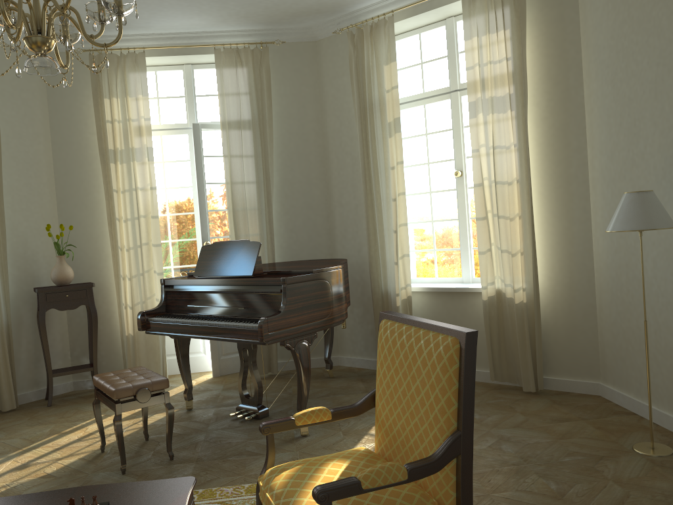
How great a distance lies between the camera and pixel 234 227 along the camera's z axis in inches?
234

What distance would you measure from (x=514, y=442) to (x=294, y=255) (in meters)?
3.19

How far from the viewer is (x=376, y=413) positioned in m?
2.41

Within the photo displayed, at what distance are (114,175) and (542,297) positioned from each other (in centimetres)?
426

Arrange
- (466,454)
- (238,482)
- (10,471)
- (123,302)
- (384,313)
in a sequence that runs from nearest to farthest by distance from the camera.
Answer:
(466,454), (384,313), (238,482), (10,471), (123,302)

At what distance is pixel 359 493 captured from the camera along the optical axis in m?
1.74

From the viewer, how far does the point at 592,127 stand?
14.6 feet

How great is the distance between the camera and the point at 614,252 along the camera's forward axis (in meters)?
4.29

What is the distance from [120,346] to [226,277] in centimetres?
226

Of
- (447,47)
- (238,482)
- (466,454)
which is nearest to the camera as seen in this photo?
(466,454)

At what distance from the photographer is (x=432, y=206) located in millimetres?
5826

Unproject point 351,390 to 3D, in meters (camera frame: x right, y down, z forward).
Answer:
(0.14, 1.25, 5.31)

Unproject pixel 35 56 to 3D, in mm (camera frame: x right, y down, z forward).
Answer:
(-1072, -698, 2073)

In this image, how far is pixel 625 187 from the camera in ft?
13.5

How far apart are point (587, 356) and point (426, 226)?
1.98 metres

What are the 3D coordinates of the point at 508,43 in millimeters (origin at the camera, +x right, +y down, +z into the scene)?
(1384, -1686, 4694)

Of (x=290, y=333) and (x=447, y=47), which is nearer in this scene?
(x=290, y=333)

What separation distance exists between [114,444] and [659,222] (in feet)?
13.0

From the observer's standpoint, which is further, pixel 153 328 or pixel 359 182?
pixel 359 182

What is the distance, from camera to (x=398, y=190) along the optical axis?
216 inches

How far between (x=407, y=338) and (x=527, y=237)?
9.55 ft

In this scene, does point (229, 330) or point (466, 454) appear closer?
point (466, 454)

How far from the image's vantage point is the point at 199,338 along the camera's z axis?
4348 mm
